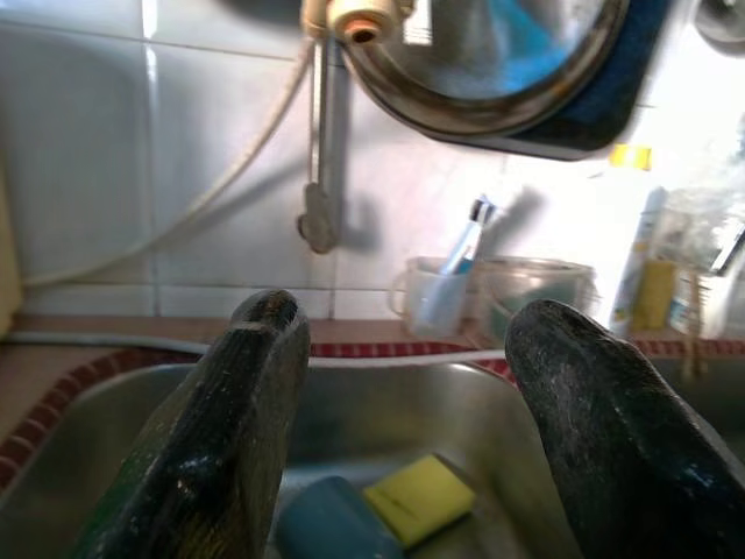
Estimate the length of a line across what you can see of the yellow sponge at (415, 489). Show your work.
True size: about 6.8 cm
Edges: (403, 469), (439, 528)
Apparent size = sqrt((439 - 403)^2 + (528 - 469)^2) = 69 px
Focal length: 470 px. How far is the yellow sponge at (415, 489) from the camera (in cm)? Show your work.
Depth = focal length * true size / apparent size = 470 * 6.8 / 69 = 46.3 cm
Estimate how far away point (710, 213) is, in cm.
53.4
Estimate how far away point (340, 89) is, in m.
0.471
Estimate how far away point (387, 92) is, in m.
0.448
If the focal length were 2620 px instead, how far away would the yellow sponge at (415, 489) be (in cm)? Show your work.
Depth = focal length * true size / apparent size = 2620 * 6.8 / 69 = 258.2 cm
